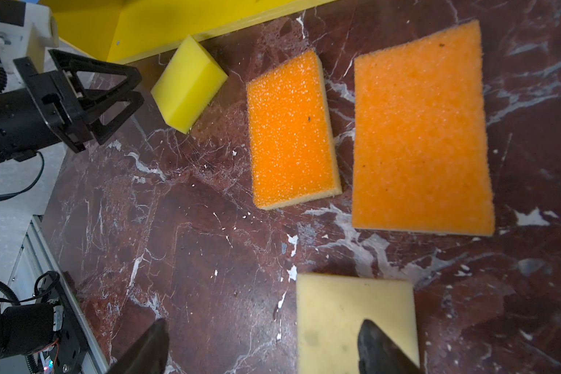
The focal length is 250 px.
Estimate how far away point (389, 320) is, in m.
0.137
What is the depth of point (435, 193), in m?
0.137
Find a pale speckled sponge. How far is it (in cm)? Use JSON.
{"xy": [335, 300], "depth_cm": 15.4}
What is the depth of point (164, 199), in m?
0.311
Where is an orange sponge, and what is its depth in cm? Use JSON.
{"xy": [423, 188], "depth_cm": 14.1}
